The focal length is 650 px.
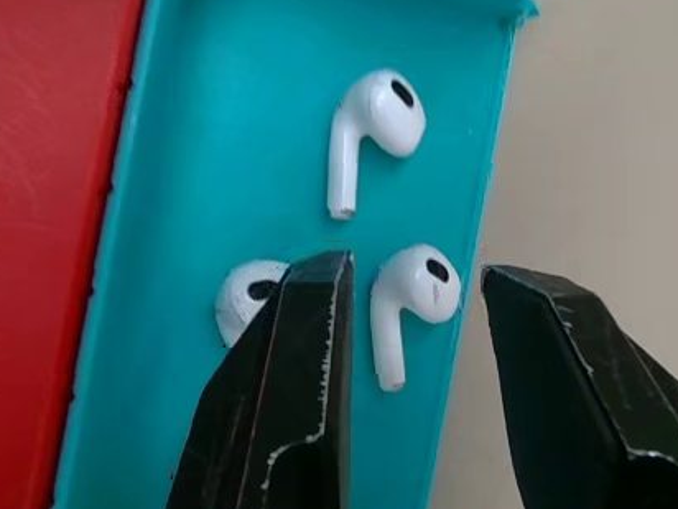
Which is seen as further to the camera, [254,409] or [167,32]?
[167,32]

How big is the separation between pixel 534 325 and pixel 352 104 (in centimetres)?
8.0

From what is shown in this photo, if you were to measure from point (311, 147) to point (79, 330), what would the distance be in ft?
0.21

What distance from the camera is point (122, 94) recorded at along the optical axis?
0.376 ft

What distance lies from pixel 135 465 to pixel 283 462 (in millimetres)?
76

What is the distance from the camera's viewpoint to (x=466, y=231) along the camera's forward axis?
0.15 meters

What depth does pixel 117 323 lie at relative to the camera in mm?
133

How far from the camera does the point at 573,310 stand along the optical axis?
0.07 meters

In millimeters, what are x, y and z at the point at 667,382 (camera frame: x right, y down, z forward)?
(35, 14, 67)

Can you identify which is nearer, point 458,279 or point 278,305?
point 278,305

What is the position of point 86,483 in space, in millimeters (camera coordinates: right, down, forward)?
(-47, 42, 124)

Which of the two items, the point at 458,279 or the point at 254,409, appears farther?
the point at 458,279

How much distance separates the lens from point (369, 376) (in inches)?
5.87

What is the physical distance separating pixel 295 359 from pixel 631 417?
0.112 feet

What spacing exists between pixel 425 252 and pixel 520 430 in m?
0.06

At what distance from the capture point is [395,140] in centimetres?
14.2

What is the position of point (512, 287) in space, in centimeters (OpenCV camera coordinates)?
(2.3, 0.4, 8.6)

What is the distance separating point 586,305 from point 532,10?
96mm

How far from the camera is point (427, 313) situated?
14.0cm

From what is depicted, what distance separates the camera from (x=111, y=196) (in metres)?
0.11

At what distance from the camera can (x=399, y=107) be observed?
140 millimetres
